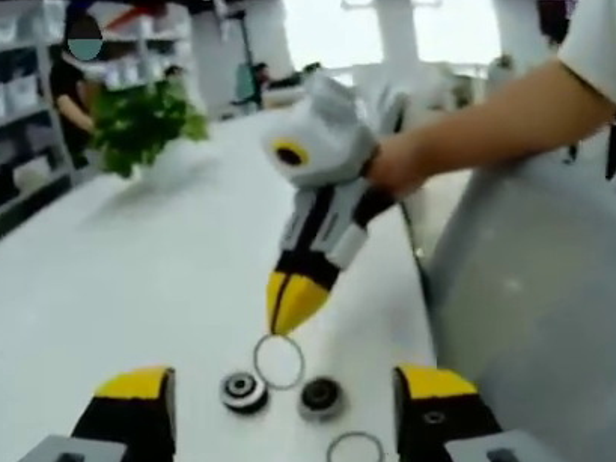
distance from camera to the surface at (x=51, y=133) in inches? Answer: 85.3 inches.
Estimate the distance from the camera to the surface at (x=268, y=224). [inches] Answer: 22.3 inches.
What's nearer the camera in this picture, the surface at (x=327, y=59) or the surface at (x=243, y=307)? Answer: The surface at (x=243, y=307).
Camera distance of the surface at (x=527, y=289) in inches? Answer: 9.2 inches.
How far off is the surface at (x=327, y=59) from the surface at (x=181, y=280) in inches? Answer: 201.7 inches.
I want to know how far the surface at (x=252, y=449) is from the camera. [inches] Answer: 8.7 inches.
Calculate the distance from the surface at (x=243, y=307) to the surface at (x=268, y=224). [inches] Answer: 8.3 inches.
